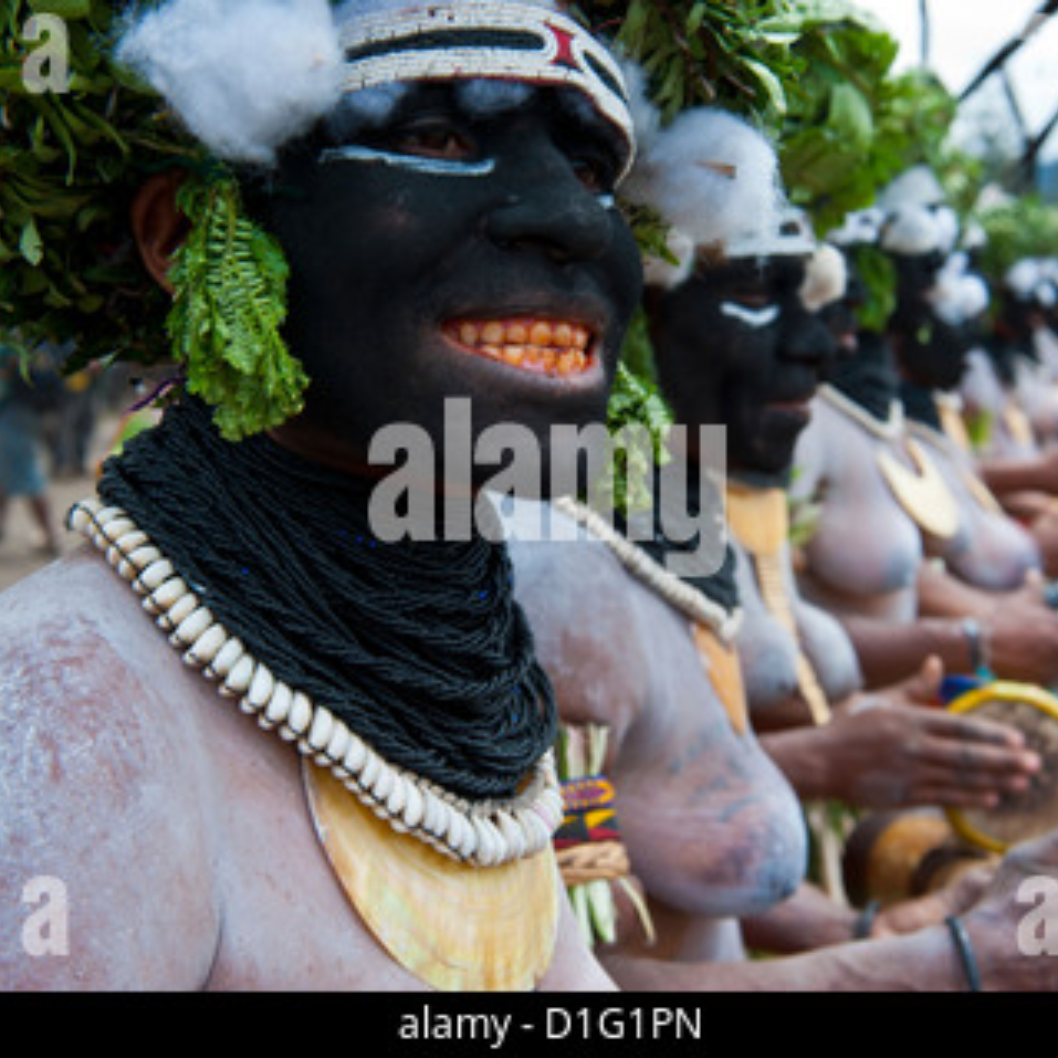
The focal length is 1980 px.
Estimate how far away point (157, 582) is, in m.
0.741
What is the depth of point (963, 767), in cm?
142.8
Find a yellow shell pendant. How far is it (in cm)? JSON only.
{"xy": [439, 900], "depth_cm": 78.8}
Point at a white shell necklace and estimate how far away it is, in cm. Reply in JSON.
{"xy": [316, 721], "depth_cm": 75.4}
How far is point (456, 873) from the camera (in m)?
0.803
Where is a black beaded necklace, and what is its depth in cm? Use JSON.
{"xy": [346, 601], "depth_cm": 78.6}
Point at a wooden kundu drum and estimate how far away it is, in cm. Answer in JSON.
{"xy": [1049, 781], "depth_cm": 157.6}
